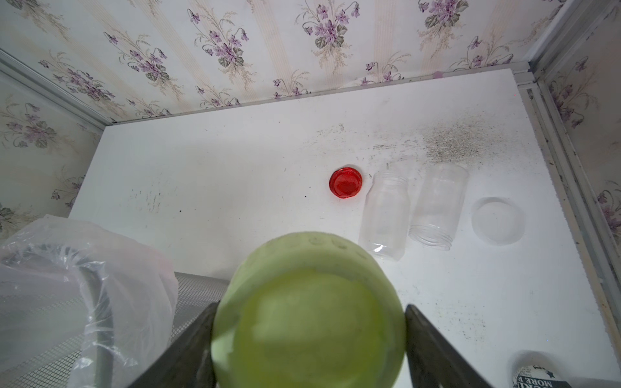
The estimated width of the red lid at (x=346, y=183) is 6.6 cm.
